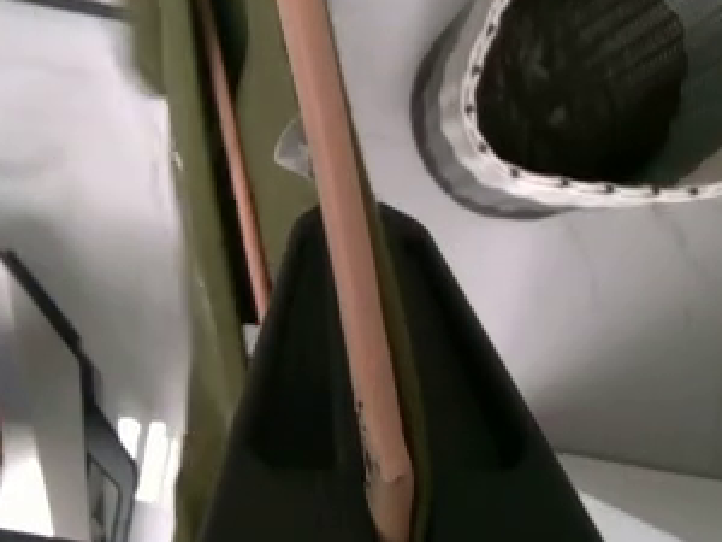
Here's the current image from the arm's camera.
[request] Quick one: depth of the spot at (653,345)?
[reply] 1.237 m
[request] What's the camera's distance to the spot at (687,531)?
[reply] 0.756 m
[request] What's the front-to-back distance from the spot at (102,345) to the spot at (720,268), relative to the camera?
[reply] 0.220 m
